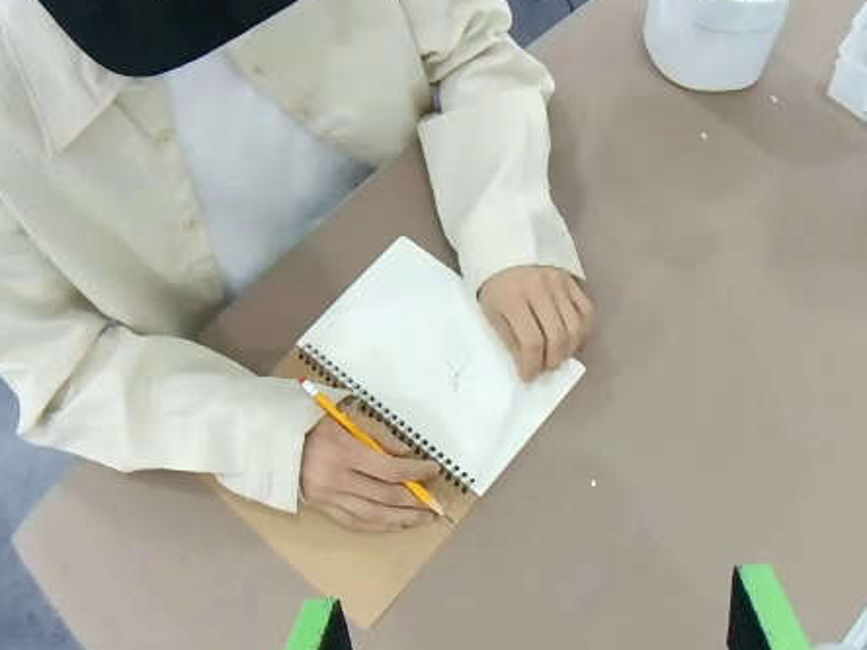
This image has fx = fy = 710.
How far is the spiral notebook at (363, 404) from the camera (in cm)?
61.4
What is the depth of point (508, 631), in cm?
52.0
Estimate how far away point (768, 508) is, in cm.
54.2
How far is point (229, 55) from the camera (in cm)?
48.3
